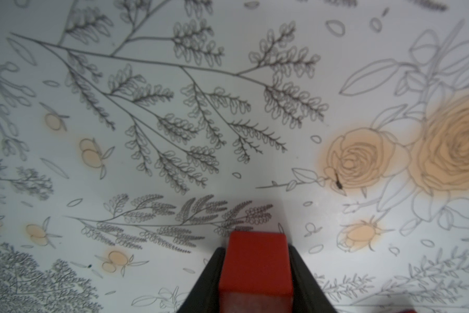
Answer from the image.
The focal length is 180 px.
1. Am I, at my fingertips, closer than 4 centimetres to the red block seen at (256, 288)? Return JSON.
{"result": true}
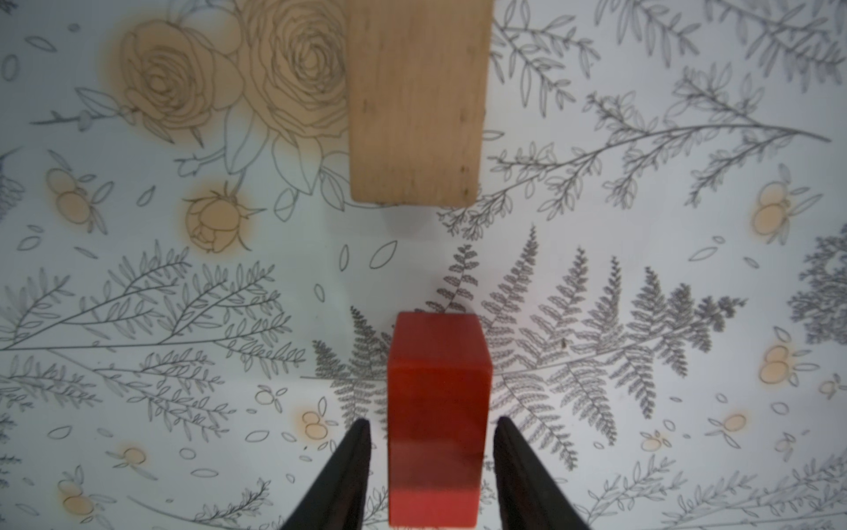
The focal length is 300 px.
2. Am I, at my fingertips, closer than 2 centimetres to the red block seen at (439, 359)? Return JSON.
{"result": false}
